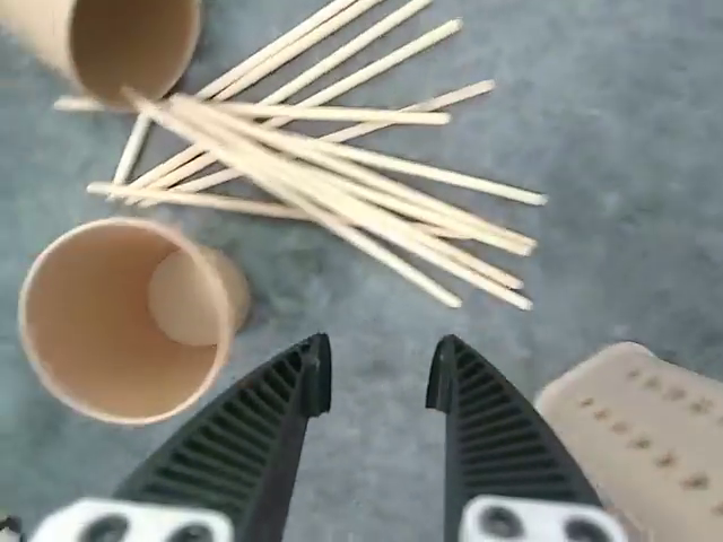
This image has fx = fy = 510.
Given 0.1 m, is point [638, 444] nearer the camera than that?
No
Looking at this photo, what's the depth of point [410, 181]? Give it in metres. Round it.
Point [410, 181] sits about 0.27 m away.
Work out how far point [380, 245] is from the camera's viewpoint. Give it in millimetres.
It's about 276 mm away.
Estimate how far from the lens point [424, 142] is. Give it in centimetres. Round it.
27 cm from the camera.
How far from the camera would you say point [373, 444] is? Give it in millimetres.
282 mm or so.
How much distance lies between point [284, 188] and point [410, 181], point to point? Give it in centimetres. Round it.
About 7 cm apart.
